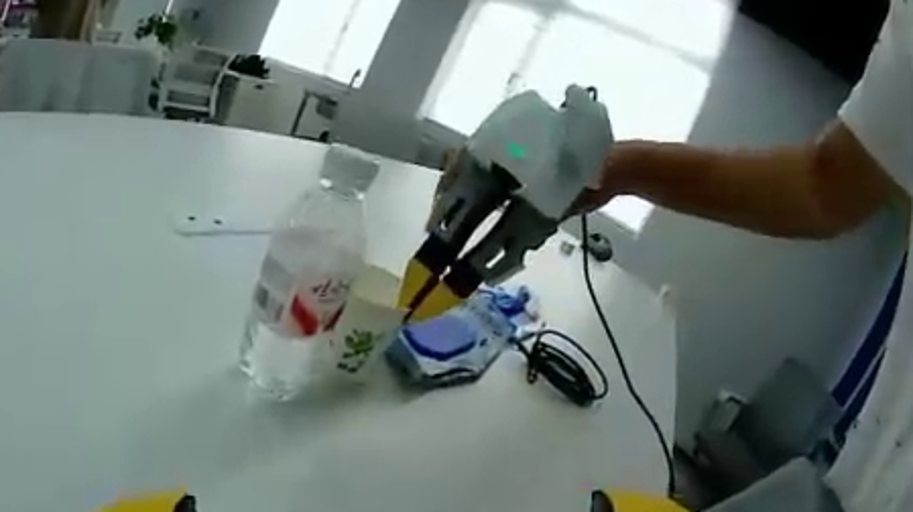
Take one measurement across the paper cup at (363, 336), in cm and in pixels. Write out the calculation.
Real size ≈ 9.0 cm
Edge pixels: (346, 377), (390, 272)
Size in pixels = √((390 - 346)² + (377 - 272)²) = 114 px
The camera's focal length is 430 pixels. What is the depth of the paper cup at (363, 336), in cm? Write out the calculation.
Depth = focal length × real size / size in pixels = 430 × 9.0 / 114 = 33.9 cm
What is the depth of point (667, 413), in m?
0.578
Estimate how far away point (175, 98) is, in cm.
264.9
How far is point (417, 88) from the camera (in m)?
2.885
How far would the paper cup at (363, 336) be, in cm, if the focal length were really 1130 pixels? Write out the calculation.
Depth = focal length × real size / size in pixels = 1130 × 9.0 / 114 = 89.2 cm
